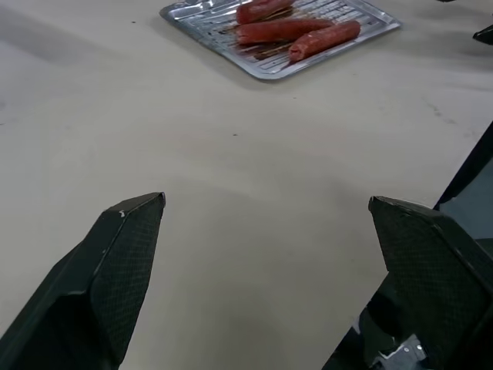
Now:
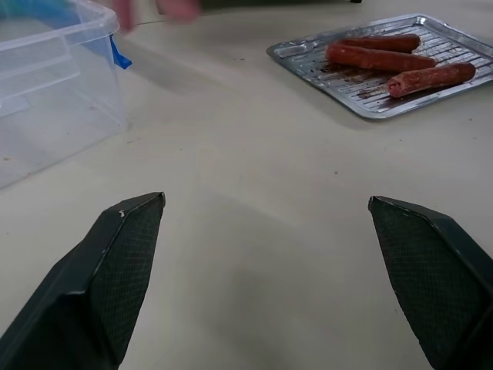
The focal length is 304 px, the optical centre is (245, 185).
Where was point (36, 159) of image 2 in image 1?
out of view
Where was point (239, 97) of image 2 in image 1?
[131, 65]
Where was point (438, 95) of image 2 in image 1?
[326, 53]
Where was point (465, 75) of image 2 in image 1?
[352, 33]
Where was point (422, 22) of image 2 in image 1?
out of view
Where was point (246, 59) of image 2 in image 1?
[138, 22]
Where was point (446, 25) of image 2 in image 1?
out of view
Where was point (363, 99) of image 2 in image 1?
[260, 60]
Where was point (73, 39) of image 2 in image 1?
out of view
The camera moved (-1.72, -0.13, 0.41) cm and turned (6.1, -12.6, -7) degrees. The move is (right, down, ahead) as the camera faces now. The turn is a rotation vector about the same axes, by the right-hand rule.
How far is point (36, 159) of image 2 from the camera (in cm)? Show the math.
Match in image 1: out of view, so can't triangulate
Depth by eye ≈ 16.4 cm
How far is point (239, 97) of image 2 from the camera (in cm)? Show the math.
Match in image 1: (131, 65)
Lens distortion: small
Without the rotation = (131, 65) rotated by (-6.1, 12.6, 7) degrees = (217, 98)
Shift in x = 217 − 239 = -22 px
Pixels from centre = 217 − 245 = -28 px
Depth = (focal length × move right − pixels from centre × move ahead) / shift = (304 × (-1.72) − (-28) × 0.41) / (-22) = (-522.88 − (-11.48)) / (-22) = -511.4 / (-22) = 23.2 cm
